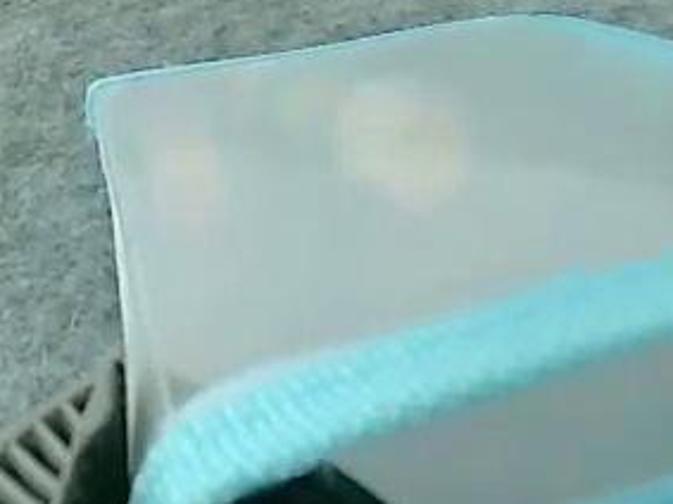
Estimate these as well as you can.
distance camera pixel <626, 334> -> 10.3 centimeters
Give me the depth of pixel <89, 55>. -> 30.8 centimeters
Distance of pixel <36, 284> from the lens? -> 25.3 centimeters
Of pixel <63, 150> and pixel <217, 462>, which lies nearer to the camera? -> pixel <217, 462>
